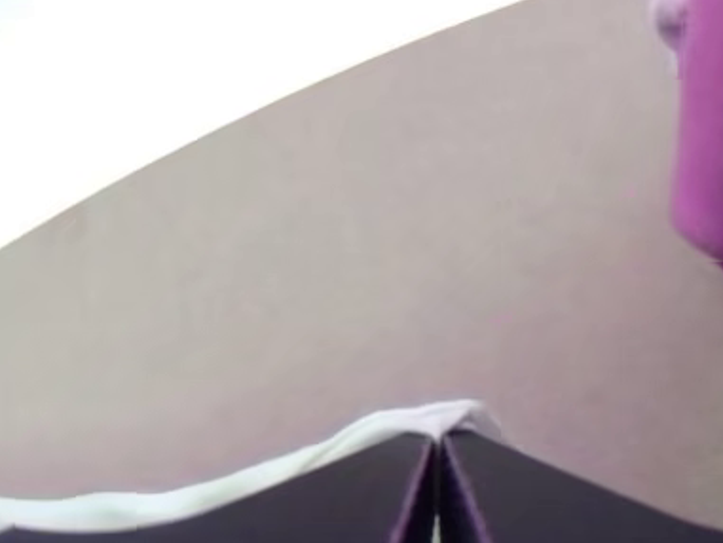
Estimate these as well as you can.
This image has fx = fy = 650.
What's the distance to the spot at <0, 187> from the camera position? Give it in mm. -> 374 mm
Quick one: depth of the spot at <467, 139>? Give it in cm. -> 22 cm
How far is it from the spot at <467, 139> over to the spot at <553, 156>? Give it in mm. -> 31 mm
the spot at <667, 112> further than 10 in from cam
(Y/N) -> N
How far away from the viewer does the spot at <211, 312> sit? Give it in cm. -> 25 cm
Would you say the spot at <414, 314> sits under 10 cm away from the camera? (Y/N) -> N
